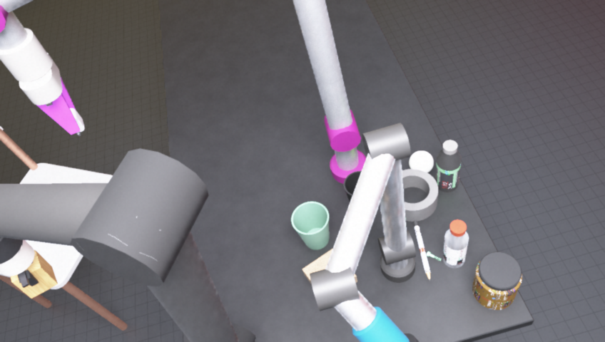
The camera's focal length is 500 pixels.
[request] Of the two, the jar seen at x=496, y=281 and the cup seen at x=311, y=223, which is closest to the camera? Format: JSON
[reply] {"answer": "jar"}
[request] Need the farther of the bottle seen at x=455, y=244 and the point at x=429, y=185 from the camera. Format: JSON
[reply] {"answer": "point at x=429, y=185"}
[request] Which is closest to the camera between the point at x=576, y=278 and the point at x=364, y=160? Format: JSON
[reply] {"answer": "point at x=364, y=160"}
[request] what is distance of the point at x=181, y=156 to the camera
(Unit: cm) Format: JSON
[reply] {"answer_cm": 138.4}
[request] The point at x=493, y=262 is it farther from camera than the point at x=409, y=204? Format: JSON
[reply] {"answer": false}
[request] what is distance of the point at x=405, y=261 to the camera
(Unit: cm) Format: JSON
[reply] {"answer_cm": 102.6}
